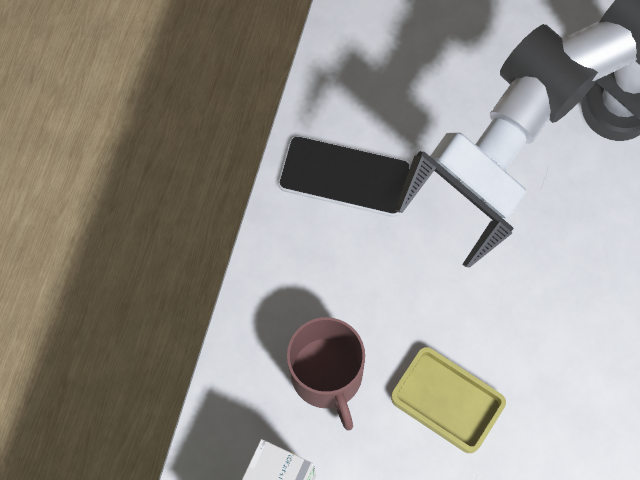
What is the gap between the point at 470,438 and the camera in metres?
1.22

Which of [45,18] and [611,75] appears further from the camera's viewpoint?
[45,18]

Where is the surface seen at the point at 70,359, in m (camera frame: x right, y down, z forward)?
(-0.444, 0.213, 1.875)

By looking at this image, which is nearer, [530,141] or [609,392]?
[530,141]

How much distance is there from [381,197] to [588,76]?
342mm

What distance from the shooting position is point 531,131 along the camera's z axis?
1.05 metres

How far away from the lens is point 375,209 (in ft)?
4.26

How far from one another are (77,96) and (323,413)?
1.04 meters

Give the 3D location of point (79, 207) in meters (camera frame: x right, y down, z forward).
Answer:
(-0.448, -0.061, 1.962)

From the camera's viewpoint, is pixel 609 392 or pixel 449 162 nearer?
pixel 449 162

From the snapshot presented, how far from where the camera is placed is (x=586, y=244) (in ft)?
4.24

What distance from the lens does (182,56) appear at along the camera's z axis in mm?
2055

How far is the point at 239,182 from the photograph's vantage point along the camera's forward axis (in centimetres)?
197.3

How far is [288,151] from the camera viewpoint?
52.12 inches

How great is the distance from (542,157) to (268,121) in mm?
791

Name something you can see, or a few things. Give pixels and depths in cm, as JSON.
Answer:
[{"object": "phone", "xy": [343, 175], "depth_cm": 131.3}, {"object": "mug", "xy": [327, 364], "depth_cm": 124.5}]

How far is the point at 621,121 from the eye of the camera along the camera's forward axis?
1.30m

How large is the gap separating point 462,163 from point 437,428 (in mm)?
335
